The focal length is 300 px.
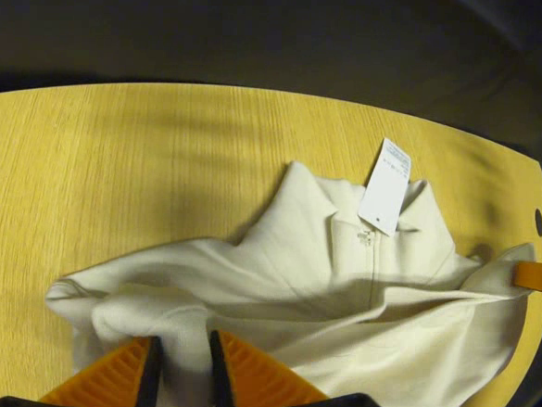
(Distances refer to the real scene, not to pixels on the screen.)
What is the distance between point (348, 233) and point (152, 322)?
0.534ft

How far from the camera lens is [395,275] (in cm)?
23.0

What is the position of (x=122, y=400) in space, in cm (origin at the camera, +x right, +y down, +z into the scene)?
(-4.2, 7.2, 6.6)

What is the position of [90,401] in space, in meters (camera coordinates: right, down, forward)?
(-0.051, 0.072, 0.060)

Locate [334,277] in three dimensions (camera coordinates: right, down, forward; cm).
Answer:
(5.0, 6.1, 21.4)

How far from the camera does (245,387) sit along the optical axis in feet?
0.283

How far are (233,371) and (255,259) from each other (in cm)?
10.3

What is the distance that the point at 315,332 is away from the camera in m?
0.180

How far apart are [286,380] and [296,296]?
107mm

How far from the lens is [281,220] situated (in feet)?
0.685

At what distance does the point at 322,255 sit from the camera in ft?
0.711

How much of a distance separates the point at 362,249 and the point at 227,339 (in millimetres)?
142

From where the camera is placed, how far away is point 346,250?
0.729ft

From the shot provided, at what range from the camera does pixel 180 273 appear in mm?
176

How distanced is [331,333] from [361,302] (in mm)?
42

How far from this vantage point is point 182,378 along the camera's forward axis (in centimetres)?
10.6

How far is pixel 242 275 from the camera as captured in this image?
19.1cm
